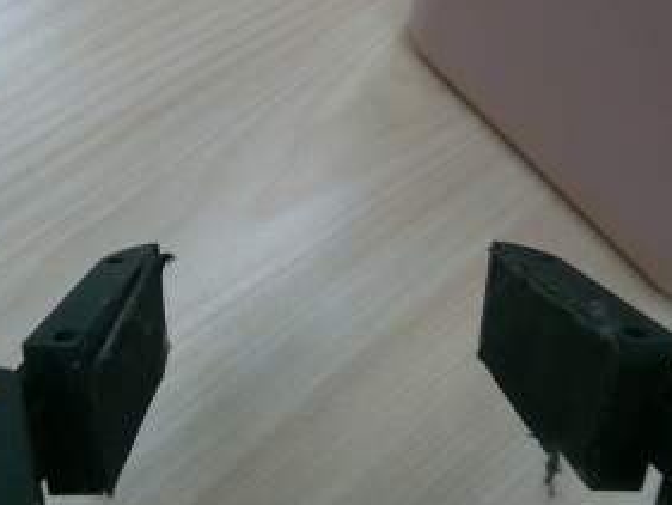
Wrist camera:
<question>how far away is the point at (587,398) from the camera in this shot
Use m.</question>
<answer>Around 0.076 m</answer>
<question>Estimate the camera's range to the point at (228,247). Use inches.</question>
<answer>Around 6.2 in</answer>
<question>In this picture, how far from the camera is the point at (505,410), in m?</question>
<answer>Around 0.152 m</answer>
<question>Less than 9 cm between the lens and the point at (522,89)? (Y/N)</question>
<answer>N</answer>
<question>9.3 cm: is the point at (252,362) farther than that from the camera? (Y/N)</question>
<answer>Y</answer>
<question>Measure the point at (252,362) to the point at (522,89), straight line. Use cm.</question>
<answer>Around 11.9 cm</answer>
